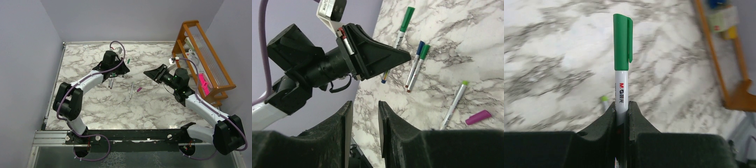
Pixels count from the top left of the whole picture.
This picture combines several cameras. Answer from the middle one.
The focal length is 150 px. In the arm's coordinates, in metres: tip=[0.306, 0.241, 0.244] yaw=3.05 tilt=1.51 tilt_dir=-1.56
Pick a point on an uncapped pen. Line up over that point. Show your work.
Uncapped pen: pixel (454, 104)
Going straight down, the gripper lands at: (487, 134)
Offset right in the image ~ -0.032 m
Offset up in the image ~ 0.064 m
Image right, in the arm's axes = (cos(yaw), sin(yaw)) = (cos(3.05), sin(3.05)) = (-0.996, 0.091)
Image up, in the arm's axes = (-sin(yaw), cos(yaw)) = (-0.091, -0.996)
Move = offset right * image right + offset up * image up = -0.032 * (-0.996, 0.091) + 0.064 * (-0.091, -0.996) = (0.026, -0.067) m
Goal = tip + move = (0.306, 0.241) + (0.026, -0.067) = (0.332, 0.174) m
Distance to move = sqrt(0.026**2 + (-0.067)**2) = 0.072 m
Lined up to begin with (within 0.02 m)? 0.072 >= 0.02, so no
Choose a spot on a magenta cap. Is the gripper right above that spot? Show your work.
Magenta cap: pixel (478, 117)
Going straight down, the gripper lands at: (487, 134)
Offset right in the image ~ 0.001 m
Offset up in the image ~ 0.026 m
Image right, in the arm's axes = (cos(yaw), sin(yaw)) = (cos(3.05), sin(3.05)) = (-0.996, 0.091)
Image up, in the arm's axes = (-sin(yaw), cos(yaw)) = (-0.091, -0.996)
Move = offset right * image right + offset up * image up = 0.001 * (-0.996, 0.091) + 0.026 * (-0.091, -0.996) = (-0.003, -0.026) m
Goal = tip + move = (0.306, 0.241) + (-0.003, -0.026) = (0.303, 0.215) m
Distance to move = sqrt((-0.003)**2 + (-0.026)**2) = 0.026 m
Lined up (within 0.02 m)? 0.026 >= 0.02, so no
